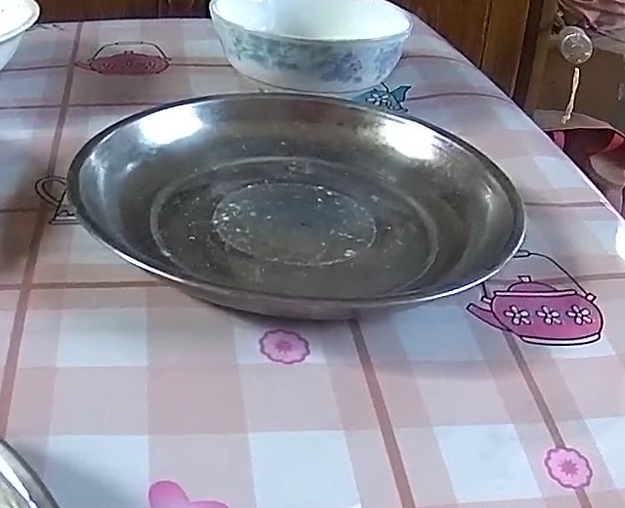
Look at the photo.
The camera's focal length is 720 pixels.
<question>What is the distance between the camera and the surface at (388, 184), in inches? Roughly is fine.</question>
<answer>16in</answer>
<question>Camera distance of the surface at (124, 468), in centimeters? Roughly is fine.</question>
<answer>22cm</answer>
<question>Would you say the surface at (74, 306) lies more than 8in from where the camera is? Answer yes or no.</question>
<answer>yes</answer>
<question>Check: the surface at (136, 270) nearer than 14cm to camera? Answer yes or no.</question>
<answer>no</answer>
